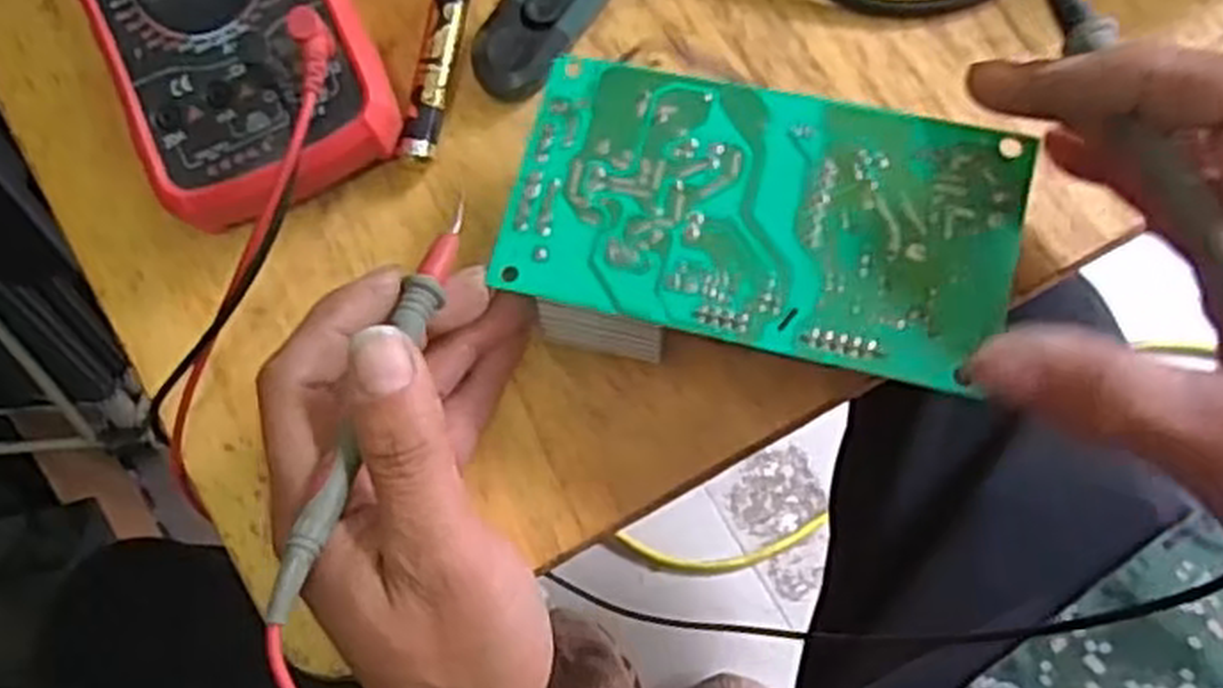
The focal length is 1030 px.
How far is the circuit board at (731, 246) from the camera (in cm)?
32.6
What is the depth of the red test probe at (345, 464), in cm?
29.1
